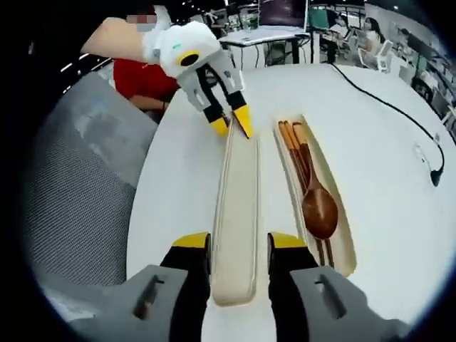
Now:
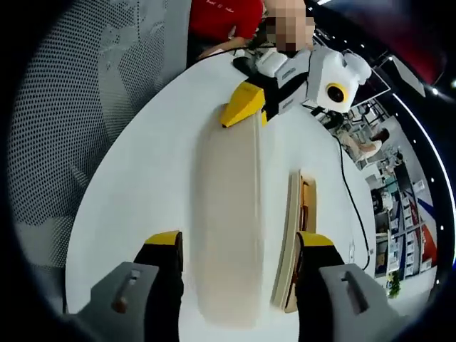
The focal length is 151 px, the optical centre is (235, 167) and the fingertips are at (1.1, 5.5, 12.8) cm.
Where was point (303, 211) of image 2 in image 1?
[300, 152]
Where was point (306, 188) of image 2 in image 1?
[298, 128]
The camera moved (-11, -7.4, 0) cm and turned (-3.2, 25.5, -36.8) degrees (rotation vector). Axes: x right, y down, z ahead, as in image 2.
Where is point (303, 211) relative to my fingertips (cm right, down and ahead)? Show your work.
Same point in image 1: (300, 152)
Lens distortion: small
With the camera's turn undone = (300, 152) rotated by (3.2, -25.5, 36.8) degrees = (232, 164)
Disparity in x = 232 - 303 = -71 px
Pixels from centre = 232 - 235 = -3 px
Depth = (focal length · move right - pixels from centre · move ahead) / disparity = (151 · (-11) - (-3) · 0) / (-71) = (-1661 - 0) / (-71) = -1661 / (-71) = 23.4 cm
Right of the camera ≈ 11.6 cm
Down from the camera ≈ 7.6 cm
Offset = (right, down, depth) - fingertips = (11.6, 7.6, 23.4) - (1.1, 5.5, 12.8) = (10.5, 2.1, 10.6) cm
Between the fingers? no
